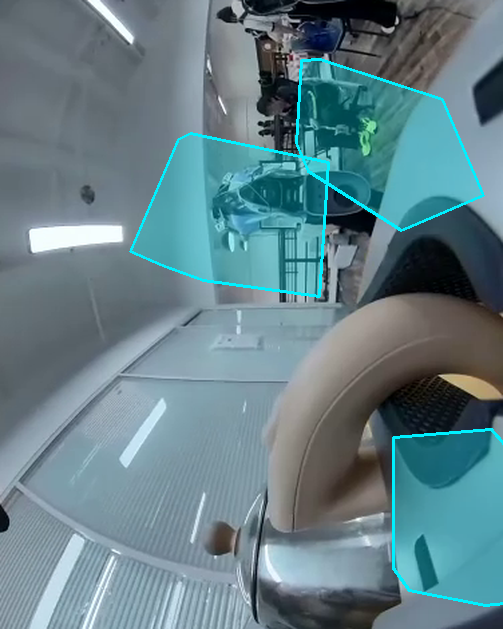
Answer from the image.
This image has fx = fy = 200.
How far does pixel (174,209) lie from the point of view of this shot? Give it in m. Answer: 3.16m
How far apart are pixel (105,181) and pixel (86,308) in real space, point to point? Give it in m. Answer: 2.00m
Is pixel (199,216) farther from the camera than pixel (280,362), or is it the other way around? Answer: pixel (199,216)
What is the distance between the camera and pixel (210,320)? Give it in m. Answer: 2.80m
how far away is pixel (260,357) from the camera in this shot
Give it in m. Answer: 1.69m
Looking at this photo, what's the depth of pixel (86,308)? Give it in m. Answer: 2.41m
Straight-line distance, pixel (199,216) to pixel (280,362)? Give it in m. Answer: 2.74m
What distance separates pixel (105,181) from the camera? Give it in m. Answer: 2.55m
